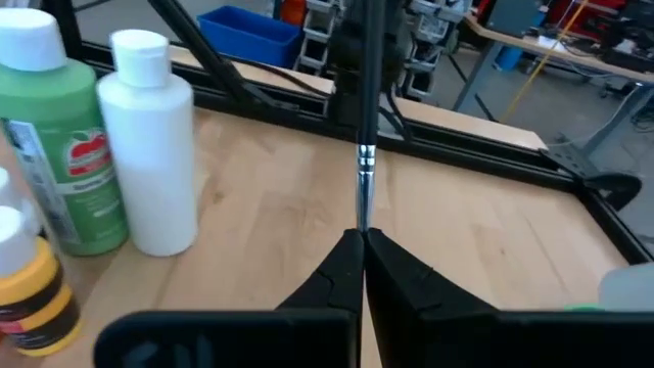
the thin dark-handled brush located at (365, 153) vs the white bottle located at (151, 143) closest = The thin dark-handled brush.
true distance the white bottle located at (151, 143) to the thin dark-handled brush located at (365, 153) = 5.6 inches.
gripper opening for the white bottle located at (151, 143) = 1.9 inches.
